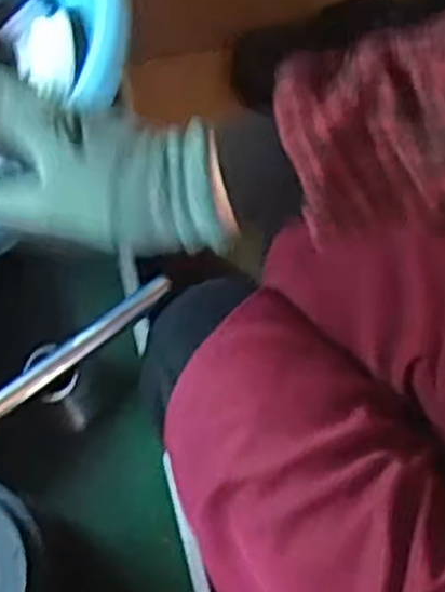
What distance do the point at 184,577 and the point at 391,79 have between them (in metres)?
0.37

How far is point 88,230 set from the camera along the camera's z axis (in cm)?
39.5

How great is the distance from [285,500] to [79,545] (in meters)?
0.16

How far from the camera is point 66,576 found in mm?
558

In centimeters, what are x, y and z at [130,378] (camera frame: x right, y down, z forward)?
(-6.8, 6.1, 61.0)

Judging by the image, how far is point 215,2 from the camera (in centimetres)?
116.2

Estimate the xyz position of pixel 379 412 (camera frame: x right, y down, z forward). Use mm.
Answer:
(99, 74, 536)

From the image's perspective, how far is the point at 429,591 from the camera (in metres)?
0.48

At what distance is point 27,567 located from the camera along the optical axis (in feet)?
1.50

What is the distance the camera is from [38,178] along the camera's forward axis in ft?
1.29

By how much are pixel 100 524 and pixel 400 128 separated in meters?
0.35

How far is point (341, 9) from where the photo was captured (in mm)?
1180

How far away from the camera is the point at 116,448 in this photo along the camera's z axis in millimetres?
596

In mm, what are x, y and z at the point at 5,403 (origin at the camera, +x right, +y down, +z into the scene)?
(-139, 69, 532)

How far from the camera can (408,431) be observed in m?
0.54

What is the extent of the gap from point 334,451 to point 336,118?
0.23m

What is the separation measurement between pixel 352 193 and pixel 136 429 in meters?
0.29
